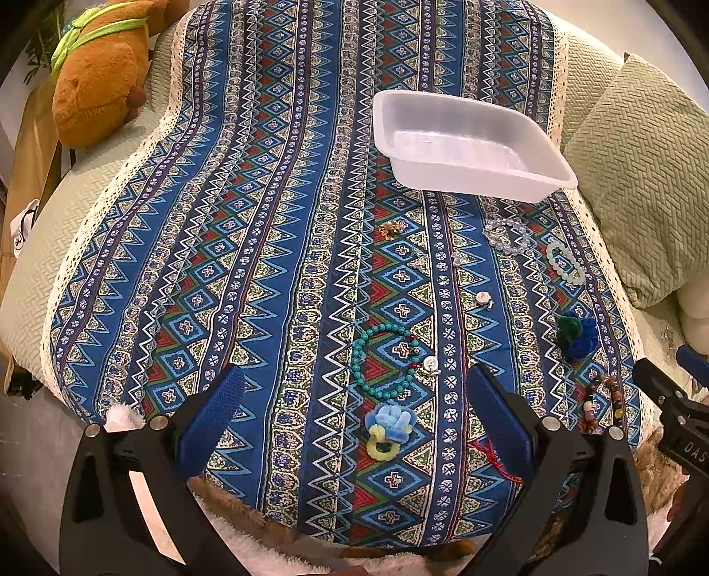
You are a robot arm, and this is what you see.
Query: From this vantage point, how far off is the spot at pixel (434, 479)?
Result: 16.8 cm
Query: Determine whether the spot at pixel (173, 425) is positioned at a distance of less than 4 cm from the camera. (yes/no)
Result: no
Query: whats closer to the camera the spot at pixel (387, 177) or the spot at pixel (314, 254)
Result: the spot at pixel (314, 254)
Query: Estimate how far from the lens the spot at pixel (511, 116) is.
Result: 34.5 cm
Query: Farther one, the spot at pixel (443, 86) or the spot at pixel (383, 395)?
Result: the spot at pixel (443, 86)
